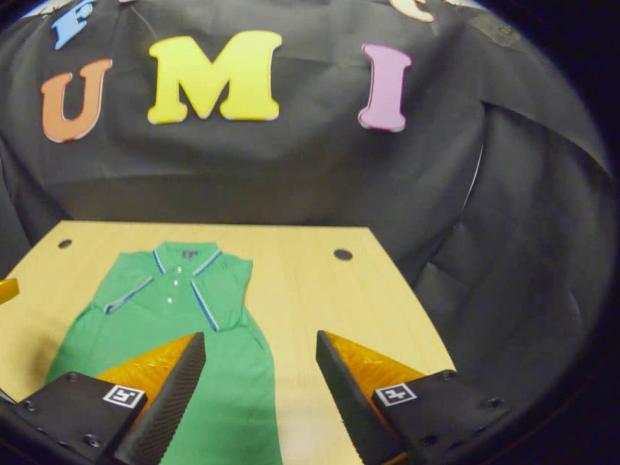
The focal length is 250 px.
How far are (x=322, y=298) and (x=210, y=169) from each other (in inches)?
18.25

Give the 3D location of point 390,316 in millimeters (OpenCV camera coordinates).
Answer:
(181, 197, 465)

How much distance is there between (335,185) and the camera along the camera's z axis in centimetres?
68.1

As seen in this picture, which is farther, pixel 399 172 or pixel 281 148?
pixel 399 172

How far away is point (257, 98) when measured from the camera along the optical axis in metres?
0.508

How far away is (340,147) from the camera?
0.614 metres

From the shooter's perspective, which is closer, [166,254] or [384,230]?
[166,254]

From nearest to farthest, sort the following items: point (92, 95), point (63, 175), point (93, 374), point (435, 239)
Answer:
point (93, 374) → point (92, 95) → point (63, 175) → point (435, 239)

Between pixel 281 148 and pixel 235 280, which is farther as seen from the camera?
pixel 281 148

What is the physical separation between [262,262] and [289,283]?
10.0 cm

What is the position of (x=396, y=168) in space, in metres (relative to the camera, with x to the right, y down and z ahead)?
(0.272, -0.215, 0.672)

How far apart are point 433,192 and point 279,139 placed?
1.747 ft

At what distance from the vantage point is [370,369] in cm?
9.7

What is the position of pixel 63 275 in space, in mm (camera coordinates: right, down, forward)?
(-589, 124, 336)

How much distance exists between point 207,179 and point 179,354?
0.592m

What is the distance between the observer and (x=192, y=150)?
0.540m

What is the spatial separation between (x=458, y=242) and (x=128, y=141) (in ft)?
3.751

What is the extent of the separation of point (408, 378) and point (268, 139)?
2.016 feet

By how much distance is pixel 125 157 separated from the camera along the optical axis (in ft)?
1.628

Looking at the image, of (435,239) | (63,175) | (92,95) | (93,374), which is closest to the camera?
(93,374)

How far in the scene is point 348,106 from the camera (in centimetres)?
55.1

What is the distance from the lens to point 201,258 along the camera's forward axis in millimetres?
542

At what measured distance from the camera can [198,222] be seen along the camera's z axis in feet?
2.212
